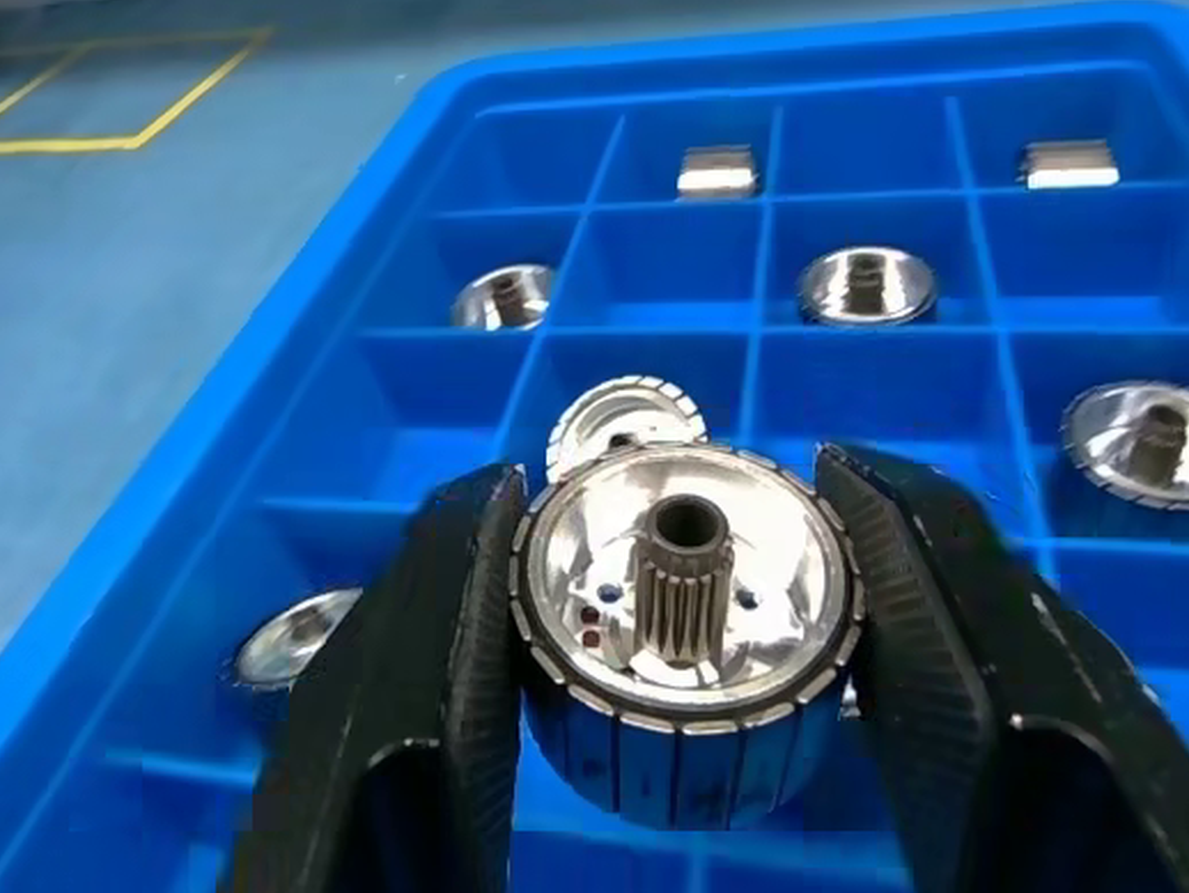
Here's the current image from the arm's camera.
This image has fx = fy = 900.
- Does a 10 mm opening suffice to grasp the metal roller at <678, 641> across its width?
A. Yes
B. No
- B.
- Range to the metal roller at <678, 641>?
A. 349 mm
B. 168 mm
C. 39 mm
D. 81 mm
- D.
